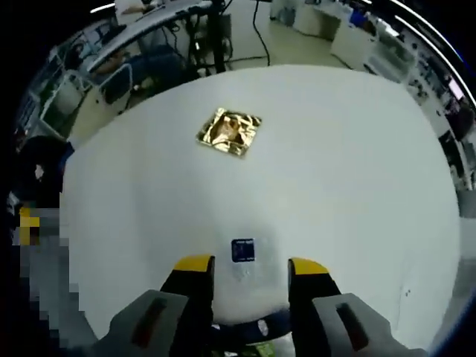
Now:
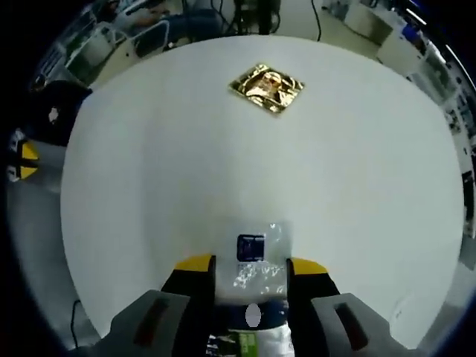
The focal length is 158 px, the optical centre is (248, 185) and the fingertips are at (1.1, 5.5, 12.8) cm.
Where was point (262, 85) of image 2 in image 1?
[224, 130]
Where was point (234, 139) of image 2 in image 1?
[211, 186]
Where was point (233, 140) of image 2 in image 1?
[211, 187]
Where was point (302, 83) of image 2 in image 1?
[259, 118]
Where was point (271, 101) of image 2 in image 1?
[235, 144]
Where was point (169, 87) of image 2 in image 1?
[144, 146]
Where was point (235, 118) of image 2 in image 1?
[206, 167]
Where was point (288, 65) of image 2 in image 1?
[244, 102]
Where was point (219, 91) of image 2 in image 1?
[188, 143]
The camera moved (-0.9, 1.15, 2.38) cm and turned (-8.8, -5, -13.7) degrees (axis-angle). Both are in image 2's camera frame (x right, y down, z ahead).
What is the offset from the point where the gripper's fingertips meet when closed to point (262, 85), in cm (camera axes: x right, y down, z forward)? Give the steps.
Same point in image 1: (224, 130)
Lens distortion: too large to triangulate
Depth by eye ≈ 14.2 cm
Right of the camera ≈ 1.6 cm
Down from the camera ≈ -10.6 cm
From the fingertips = (right, down, depth) − fingertips = (1.6, -10.6, 14.2) − (1.1, 5.5, 12.8) = (0.5, -16.1, 1.4) cm
Is that point where the fingertips would close? no
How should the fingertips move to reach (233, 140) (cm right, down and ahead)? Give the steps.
Same point in image 1: (211, 187)
Lens distortion: too large to triangulate
Depth by eye ≈ 13.3 cm
Right of the camera = (x − centre x) × depth ÷ focal length = (233 − 248) × 13.3 ÷ 158 = -1.3 cm
Down from the camera = (y − centre y) × depth ÷ focal length = (140 − 185) × 13.3 ÷ 158 = -3.8 cm
From the fingertips = (right, down, depth) − fingertips = (-1.3, -3.8, 13.3) − (1.1, 5.5, 12.8) = (-2.4, -9.3, 0.5) cm
Is that point where the fingertips would close? no
